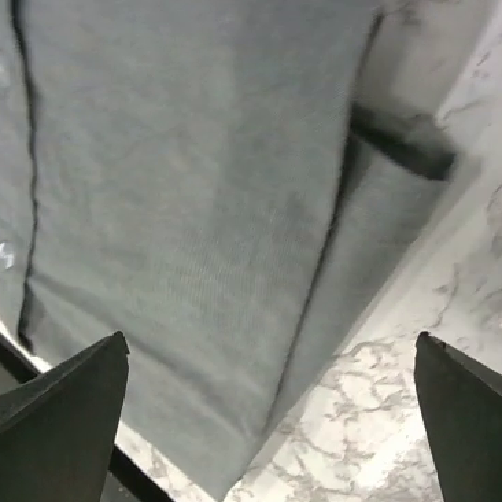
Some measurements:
With col = int(2 * x / width), which index would the grey cloth near (x=111, y=120) get, column 0 or column 1? column 0
Hooking the grey cloth near (x=111, y=120) and towing it leftward across the picture would take it which way, away from the centre or toward the centre? away from the centre
To slide the pale button near (x=6, y=253) to the nearest side edge of the photo, which way should it move, left or right? left
Is it false that the pale button near (x=6, y=253) sits left of the photo's centre? no
